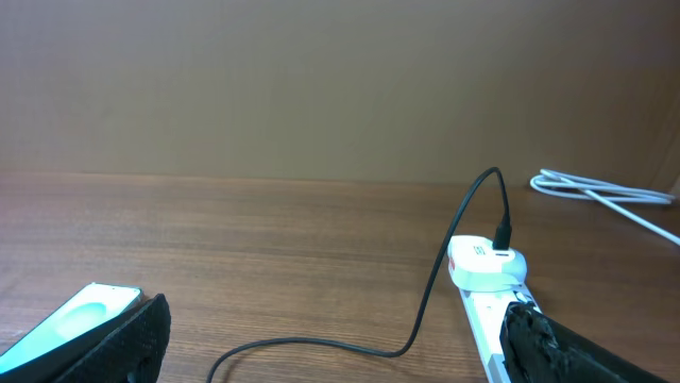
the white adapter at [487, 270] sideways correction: right 0.143 m
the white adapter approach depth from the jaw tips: 0.196 m
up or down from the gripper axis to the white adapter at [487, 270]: down
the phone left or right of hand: left
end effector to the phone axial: 0.191 m
